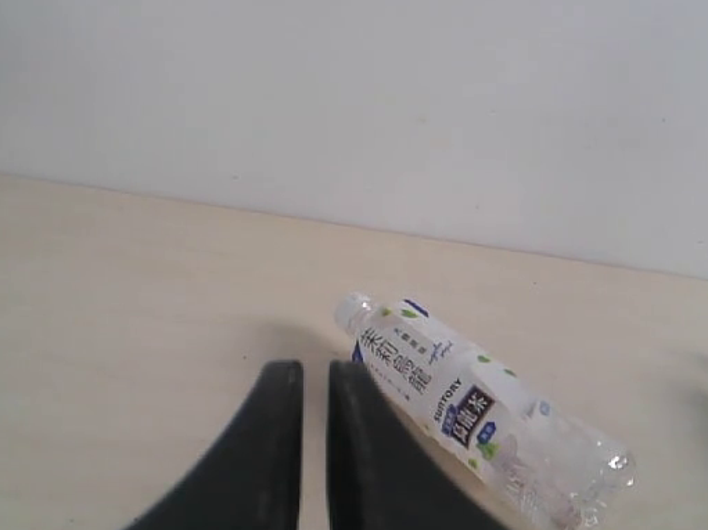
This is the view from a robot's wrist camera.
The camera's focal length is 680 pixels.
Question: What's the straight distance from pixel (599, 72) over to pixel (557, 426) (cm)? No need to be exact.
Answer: roughly 39 cm

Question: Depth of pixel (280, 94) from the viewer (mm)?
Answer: Depth: 633 mm.

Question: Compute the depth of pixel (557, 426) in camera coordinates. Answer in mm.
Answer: 382 mm.

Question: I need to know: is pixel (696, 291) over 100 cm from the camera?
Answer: no

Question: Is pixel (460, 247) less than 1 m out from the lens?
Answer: yes

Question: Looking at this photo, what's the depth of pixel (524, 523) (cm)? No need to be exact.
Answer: Around 41 cm.

